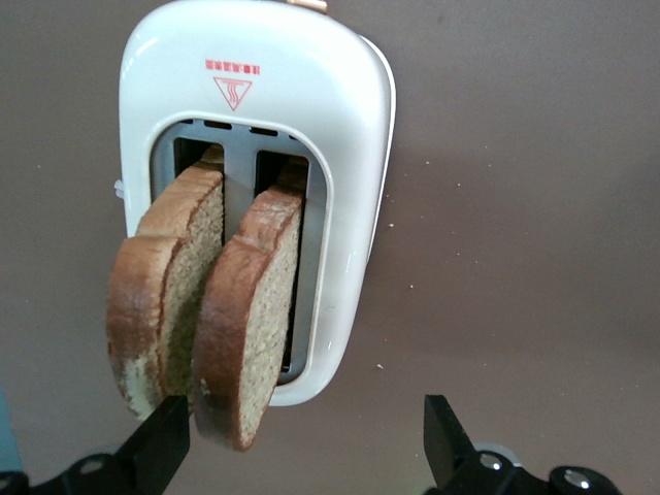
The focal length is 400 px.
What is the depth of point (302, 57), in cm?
16.4
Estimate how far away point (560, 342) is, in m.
0.38
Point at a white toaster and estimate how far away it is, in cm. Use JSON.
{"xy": [269, 81], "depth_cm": 16.9}
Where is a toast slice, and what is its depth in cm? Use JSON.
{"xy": [163, 265], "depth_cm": 14.6}
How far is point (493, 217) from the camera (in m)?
0.34
